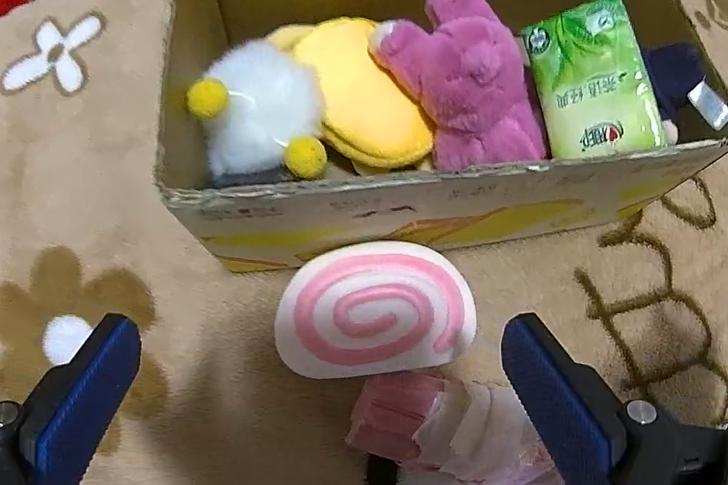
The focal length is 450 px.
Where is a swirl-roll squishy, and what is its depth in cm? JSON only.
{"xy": [375, 320], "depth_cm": 16.2}
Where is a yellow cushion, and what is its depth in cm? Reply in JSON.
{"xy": [365, 95], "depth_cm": 20.5}
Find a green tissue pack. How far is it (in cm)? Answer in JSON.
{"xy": [596, 81], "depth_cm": 15.4}
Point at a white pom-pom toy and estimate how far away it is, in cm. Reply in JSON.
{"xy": [256, 110], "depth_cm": 17.2}
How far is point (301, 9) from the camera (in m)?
0.239
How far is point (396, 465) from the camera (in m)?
0.184
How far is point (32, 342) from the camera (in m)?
0.201
